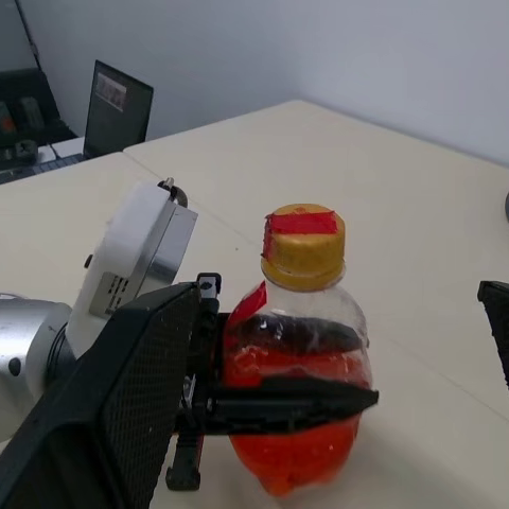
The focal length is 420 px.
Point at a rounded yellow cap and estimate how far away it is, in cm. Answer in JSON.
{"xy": [303, 253], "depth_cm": 14.6}
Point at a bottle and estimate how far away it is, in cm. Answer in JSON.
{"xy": [298, 326], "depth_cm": 16.7}
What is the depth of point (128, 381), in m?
0.064
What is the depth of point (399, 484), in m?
0.251
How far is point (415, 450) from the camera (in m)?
0.267
